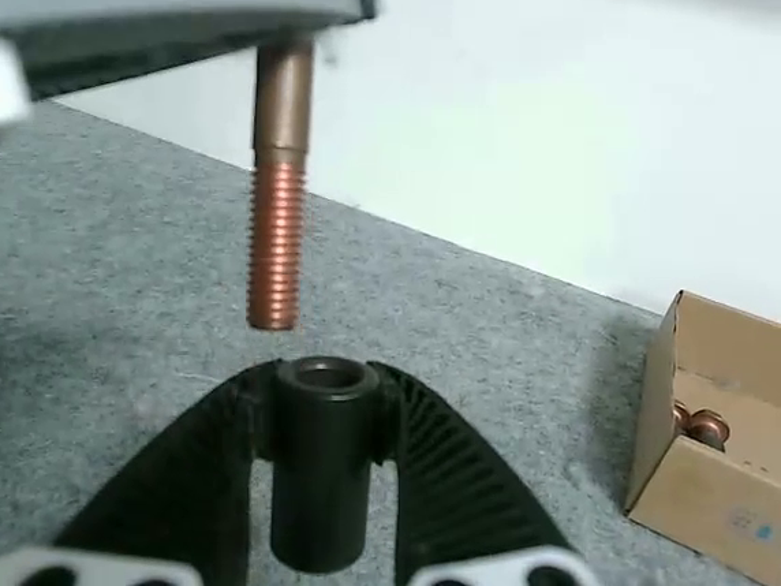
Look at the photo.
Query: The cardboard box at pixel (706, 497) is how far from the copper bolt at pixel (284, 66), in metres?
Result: About 0.254 metres.
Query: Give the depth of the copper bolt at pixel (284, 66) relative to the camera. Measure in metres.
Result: About 0.111 metres.
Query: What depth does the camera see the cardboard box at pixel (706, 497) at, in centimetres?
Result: About 25.7 centimetres.
